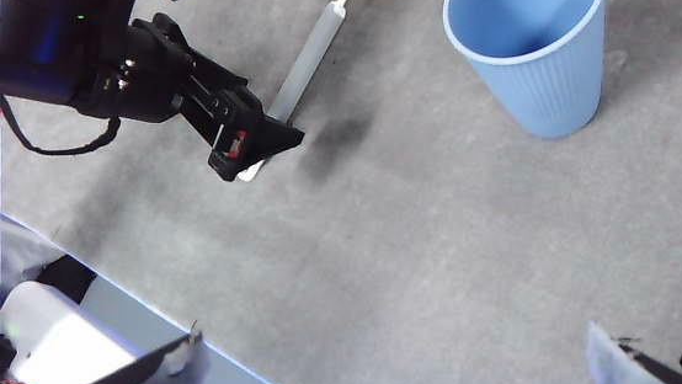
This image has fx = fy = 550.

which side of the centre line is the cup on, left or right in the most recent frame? right
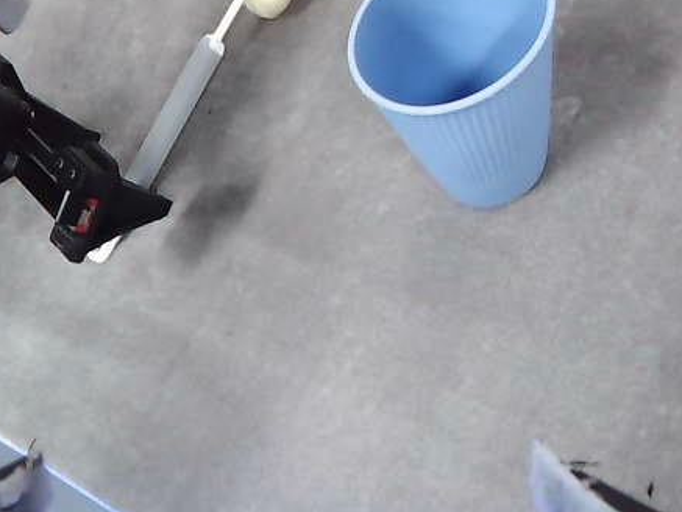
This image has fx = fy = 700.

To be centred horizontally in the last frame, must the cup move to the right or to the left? left
